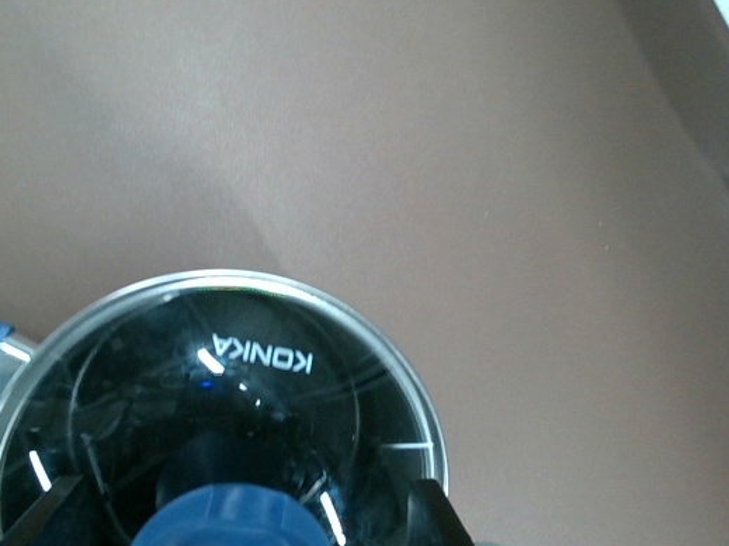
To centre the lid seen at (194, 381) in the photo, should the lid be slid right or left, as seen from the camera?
right
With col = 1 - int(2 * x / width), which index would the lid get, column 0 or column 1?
column 1
